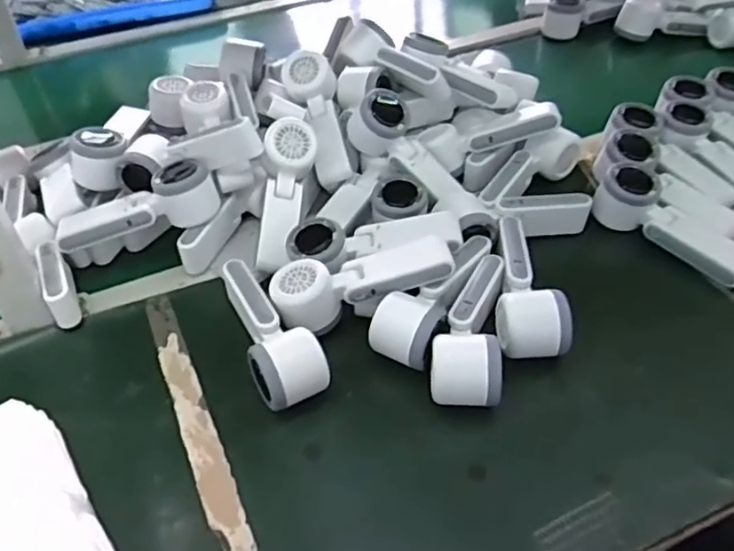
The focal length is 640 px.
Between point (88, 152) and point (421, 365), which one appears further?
point (88, 152)

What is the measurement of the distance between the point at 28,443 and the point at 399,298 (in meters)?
0.321

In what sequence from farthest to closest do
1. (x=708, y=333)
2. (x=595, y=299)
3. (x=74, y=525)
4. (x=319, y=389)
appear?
(x=595, y=299)
(x=708, y=333)
(x=319, y=389)
(x=74, y=525)

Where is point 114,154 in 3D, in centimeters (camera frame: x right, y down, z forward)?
(-27.4, -13.2, 68.3)

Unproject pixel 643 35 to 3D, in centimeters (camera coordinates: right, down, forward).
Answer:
(42.8, -37.1, 100.7)

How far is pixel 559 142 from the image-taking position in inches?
28.42

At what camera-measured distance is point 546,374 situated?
0.578 metres

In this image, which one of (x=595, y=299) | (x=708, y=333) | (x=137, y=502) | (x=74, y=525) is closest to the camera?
(x=74, y=525)

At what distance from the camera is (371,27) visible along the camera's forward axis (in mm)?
788

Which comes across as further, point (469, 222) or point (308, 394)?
point (469, 222)

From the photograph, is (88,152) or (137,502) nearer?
(137,502)

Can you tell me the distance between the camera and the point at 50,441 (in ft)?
1.611

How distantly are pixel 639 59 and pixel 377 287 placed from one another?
722 millimetres

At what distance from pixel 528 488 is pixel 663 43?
0.820 meters

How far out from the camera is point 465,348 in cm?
52.5

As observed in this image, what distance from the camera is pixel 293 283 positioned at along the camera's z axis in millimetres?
577

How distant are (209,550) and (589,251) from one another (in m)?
0.487

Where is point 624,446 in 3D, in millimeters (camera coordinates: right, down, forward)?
(208, 139, 526)

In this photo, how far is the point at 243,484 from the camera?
495 millimetres

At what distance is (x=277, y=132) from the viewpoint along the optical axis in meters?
0.662

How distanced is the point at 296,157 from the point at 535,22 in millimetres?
602

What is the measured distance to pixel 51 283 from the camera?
59.2 cm

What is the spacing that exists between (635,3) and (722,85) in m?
0.259
